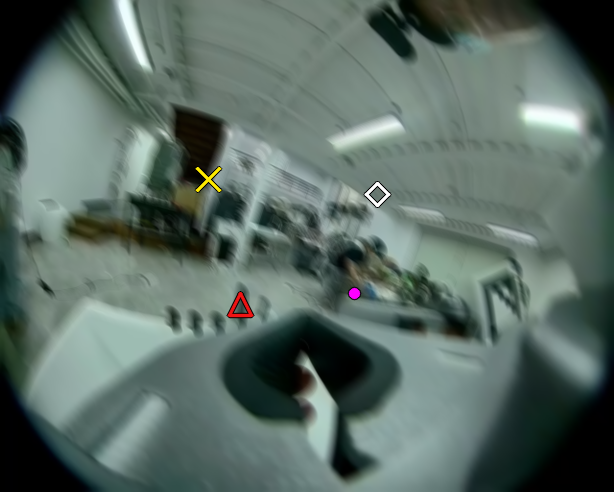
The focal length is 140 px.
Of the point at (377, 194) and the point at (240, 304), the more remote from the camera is the point at (377, 194).
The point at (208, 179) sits 354 cm from the camera.
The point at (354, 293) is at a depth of 127 cm.
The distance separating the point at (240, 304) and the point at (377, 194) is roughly 499 cm.
